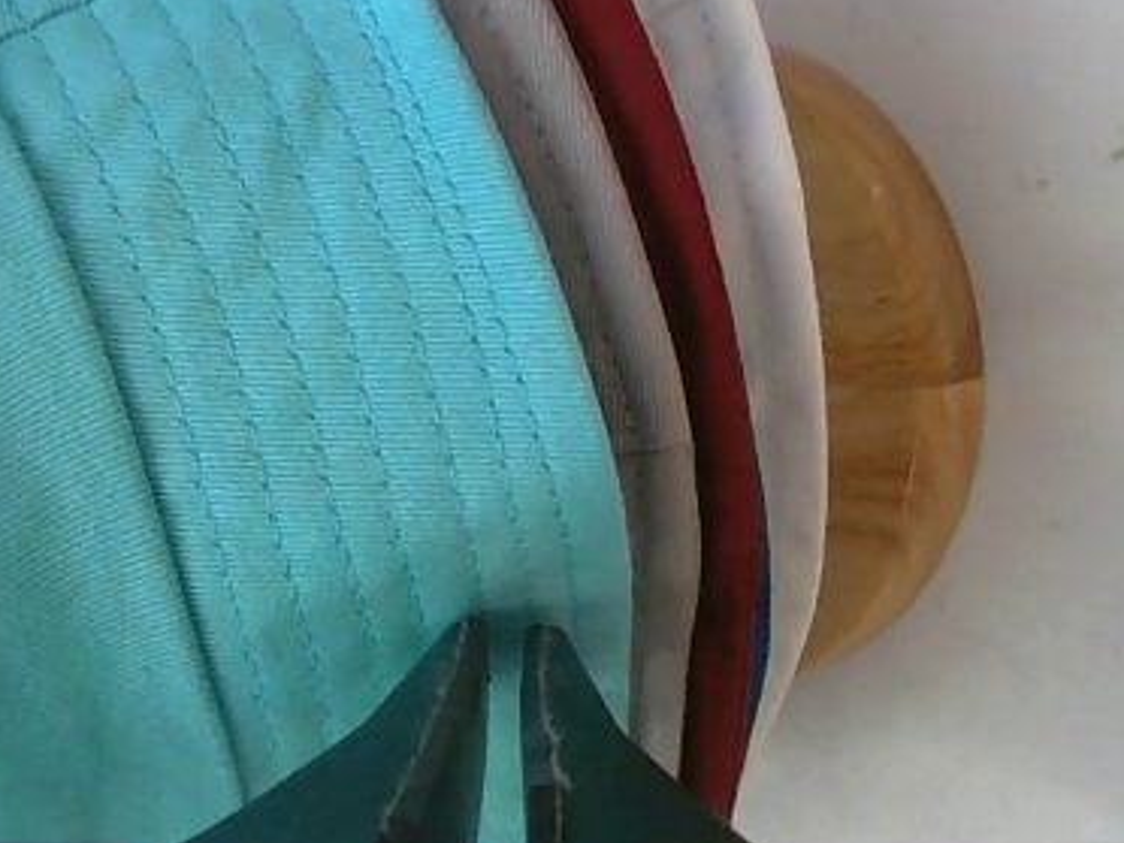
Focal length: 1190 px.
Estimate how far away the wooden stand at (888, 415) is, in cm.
24.4
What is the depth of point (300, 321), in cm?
13.2
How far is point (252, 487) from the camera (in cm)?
13.4
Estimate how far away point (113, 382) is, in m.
0.130
